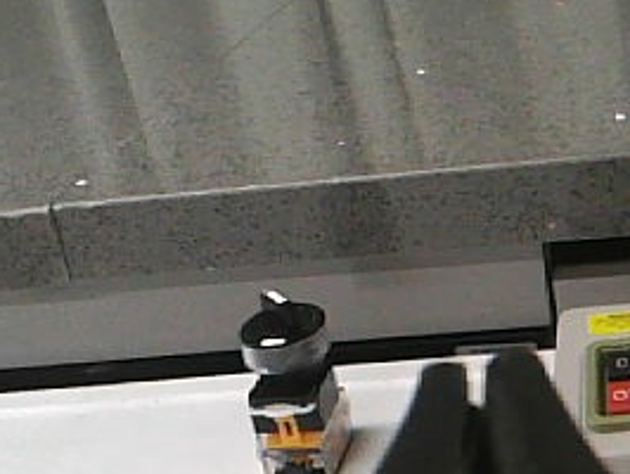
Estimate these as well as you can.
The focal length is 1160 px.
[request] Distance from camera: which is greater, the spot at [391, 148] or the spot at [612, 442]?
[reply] The spot at [391, 148].
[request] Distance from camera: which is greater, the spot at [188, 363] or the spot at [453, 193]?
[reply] The spot at [188, 363].
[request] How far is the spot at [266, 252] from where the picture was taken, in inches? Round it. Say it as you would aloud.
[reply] Twenty-one inches.
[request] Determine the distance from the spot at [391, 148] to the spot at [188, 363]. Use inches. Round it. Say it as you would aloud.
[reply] Six inches.
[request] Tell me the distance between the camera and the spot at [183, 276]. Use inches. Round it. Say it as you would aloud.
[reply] Twenty-two inches.
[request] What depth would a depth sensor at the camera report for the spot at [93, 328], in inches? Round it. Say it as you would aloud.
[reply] Twenty-three inches.
